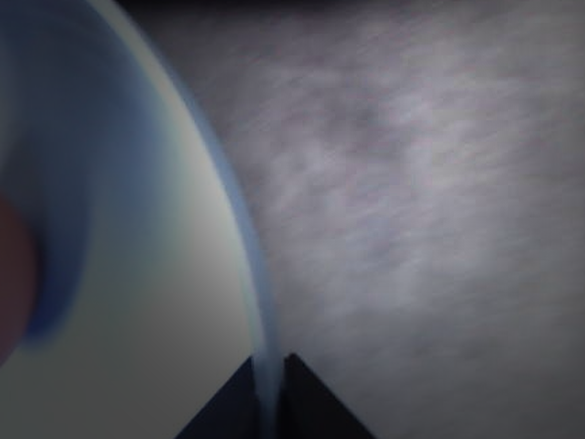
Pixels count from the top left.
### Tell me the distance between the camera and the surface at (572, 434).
The surface at (572, 434) sits about 16.4 centimetres away.

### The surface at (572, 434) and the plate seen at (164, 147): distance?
Around 12.8 centimetres, point to point.

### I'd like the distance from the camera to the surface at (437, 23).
I'd estimate 17.4 centimetres.

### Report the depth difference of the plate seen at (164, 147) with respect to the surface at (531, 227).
Roughly -3.1 centimetres.

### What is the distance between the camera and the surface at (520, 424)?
It's 17.0 centimetres away.

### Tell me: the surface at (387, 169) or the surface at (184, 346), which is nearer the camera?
The surface at (184, 346) is in front.

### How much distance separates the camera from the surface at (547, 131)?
16.1 centimetres.

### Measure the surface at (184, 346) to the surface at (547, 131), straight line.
roughly 10.7 centimetres

